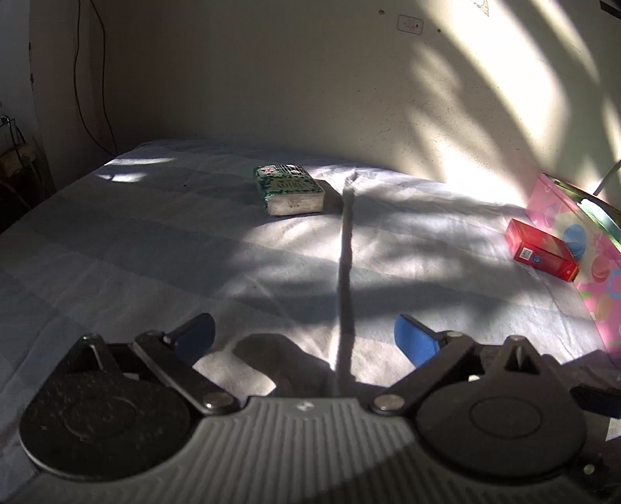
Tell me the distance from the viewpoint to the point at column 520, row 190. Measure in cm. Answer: 36.4
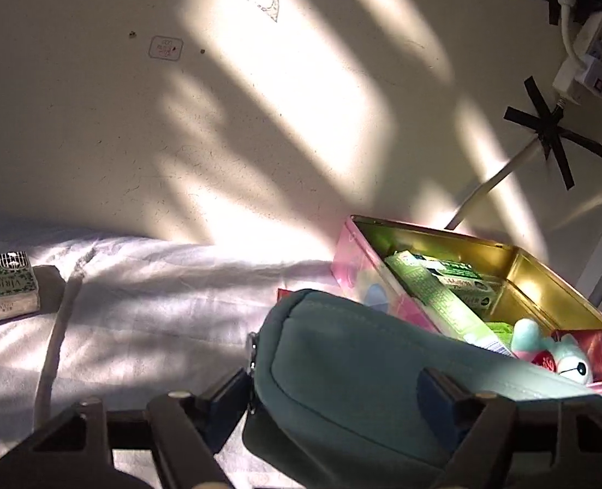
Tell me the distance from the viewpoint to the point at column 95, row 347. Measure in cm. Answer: 28.4
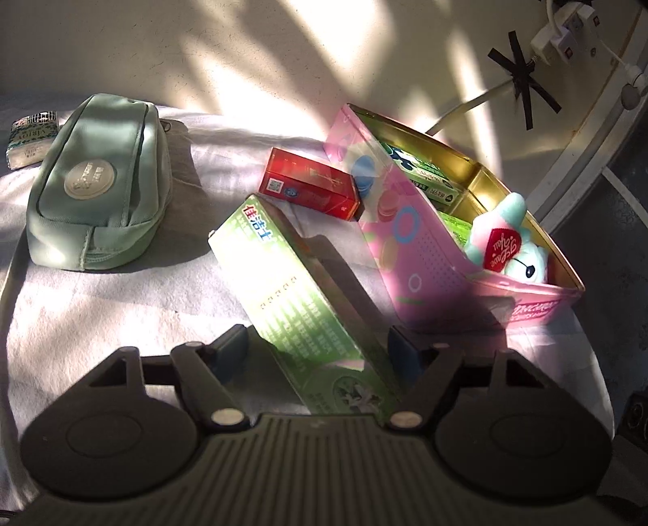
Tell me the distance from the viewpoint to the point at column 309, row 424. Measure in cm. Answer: 6.0
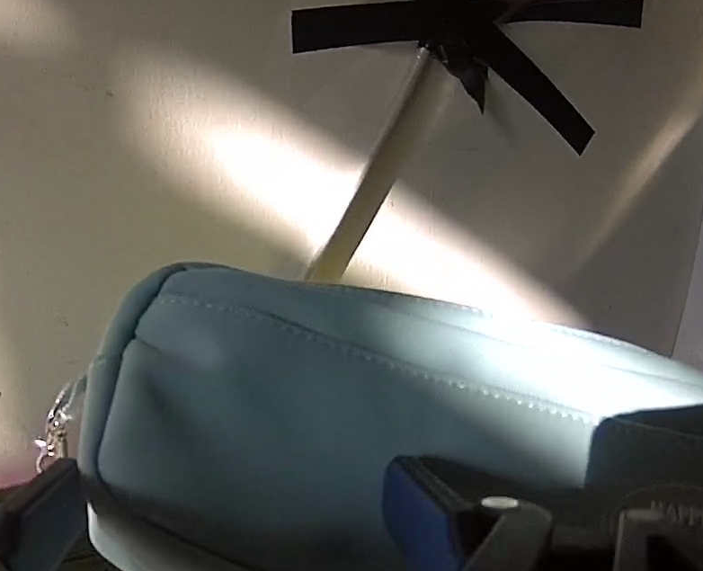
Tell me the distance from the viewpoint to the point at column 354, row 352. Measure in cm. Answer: 17.2
